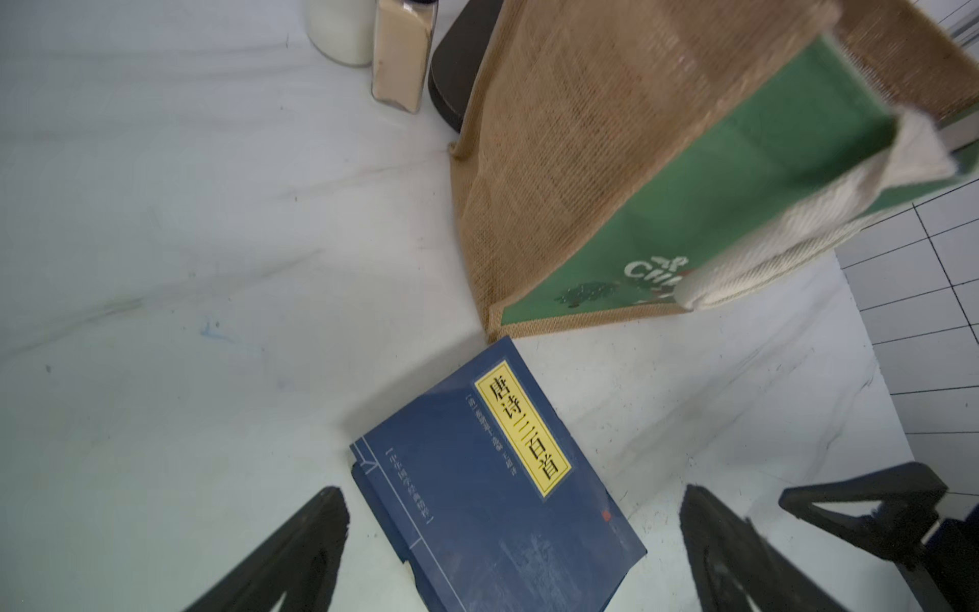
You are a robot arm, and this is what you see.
claw alignment to the bag at [681, 145]: right: 5.9 cm, then up: 8.1 cm
lateral correction for the yellow label at [525, 430]: right: 1.4 cm
approach-axis distance from the fingertips to the yellow label at [525, 430]: 12.5 cm
tool tip to the bag at [681, 145] along axis: 6.5 cm
